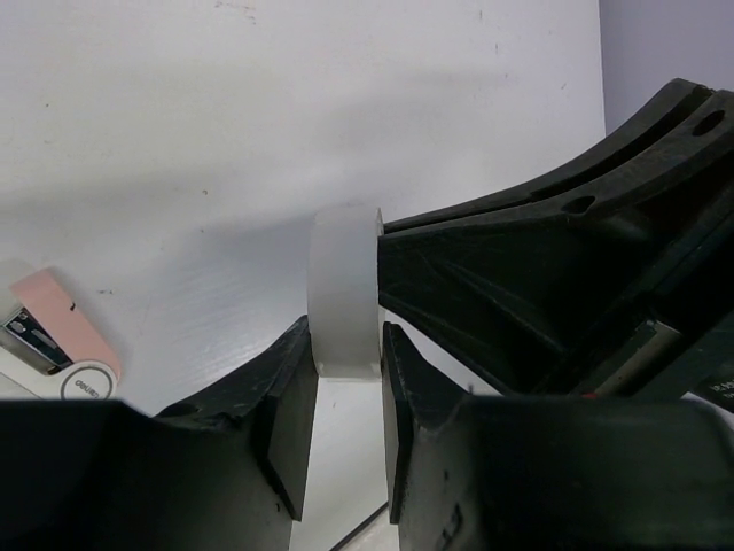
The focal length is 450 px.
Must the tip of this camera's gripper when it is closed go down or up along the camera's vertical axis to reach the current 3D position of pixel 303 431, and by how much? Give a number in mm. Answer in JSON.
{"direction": "down", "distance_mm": 23}

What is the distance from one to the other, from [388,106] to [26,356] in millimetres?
287

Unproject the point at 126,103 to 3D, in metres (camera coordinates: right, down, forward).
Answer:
(-0.125, -0.091, 0.232)

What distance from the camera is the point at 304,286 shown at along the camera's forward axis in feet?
1.025

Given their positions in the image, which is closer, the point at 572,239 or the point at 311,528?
the point at 572,239

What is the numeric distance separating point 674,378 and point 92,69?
0.899ft

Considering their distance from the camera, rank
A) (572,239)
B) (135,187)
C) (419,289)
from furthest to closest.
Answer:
1. (135,187)
2. (419,289)
3. (572,239)

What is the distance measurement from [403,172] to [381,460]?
239mm

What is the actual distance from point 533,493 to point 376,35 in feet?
1.221

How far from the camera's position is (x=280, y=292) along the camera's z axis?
0.984 ft

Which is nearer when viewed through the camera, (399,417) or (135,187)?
(399,417)

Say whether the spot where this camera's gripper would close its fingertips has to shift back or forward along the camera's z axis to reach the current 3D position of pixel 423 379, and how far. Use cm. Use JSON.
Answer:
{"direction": "back", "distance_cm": 5.8}

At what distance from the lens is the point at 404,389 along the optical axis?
87 millimetres

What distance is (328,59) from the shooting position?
1.031 feet

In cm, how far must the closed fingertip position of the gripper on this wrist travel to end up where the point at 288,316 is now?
16.3

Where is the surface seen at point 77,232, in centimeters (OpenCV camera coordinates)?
(-14.3, -2.3, 22.1)

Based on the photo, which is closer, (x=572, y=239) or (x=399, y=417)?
(x=399, y=417)

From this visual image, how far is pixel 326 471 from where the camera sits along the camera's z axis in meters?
0.336

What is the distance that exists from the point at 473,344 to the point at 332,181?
21.0cm

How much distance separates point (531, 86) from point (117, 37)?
0.421 metres

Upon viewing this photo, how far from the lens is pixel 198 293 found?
0.864 ft

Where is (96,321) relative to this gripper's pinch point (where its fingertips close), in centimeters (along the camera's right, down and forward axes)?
(-13.3, 0.5, 8.0)

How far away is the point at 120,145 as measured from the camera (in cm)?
23.2

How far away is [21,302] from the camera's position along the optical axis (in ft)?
0.676

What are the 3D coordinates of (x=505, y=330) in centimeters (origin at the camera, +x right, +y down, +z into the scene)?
(4.2, 1.5, 13.8)

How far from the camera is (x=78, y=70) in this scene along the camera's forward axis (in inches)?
8.55

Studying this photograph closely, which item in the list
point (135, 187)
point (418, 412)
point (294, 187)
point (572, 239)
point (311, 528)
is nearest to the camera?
point (418, 412)
